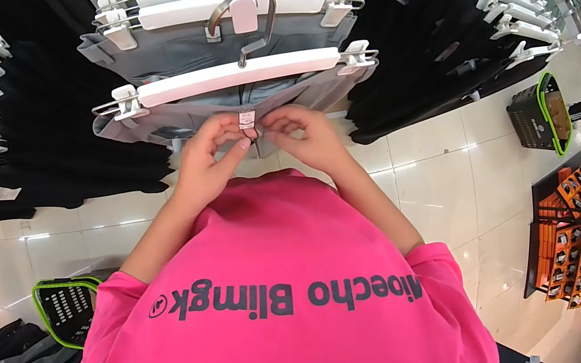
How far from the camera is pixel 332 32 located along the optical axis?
32.6 cm

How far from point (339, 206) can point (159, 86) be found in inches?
9.22

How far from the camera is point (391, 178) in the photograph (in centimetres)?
150.0

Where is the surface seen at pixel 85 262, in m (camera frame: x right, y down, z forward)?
(-1.231, 0.527, 1.299)

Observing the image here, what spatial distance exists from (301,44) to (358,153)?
1.199 metres

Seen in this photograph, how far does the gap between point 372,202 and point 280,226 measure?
0.148m

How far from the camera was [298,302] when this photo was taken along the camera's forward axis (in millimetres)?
206

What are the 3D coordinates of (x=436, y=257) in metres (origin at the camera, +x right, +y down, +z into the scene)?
(0.208, 0.110, 0.344)

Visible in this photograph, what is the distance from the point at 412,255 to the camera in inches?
13.79

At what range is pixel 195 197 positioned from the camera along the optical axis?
11.87 inches

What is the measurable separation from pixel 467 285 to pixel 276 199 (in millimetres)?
1948

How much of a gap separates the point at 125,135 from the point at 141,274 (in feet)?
0.583

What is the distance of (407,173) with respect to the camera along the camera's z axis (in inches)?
59.77

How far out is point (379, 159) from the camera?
1509 millimetres

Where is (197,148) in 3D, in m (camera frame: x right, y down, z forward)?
(-0.102, -0.035, 0.292)

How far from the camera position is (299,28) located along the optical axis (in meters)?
0.310

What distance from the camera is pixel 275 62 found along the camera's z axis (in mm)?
236

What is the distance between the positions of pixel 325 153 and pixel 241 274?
0.191 m
